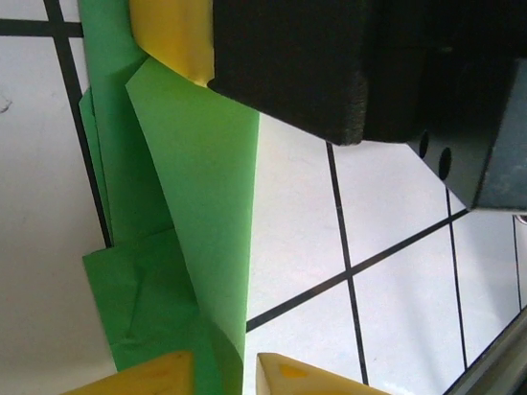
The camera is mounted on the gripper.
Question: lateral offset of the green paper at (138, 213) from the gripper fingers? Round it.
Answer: left by 1 inch

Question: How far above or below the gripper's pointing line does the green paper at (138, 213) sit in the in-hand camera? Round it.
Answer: up by 1 inch

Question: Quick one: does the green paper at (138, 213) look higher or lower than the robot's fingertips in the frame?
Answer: higher

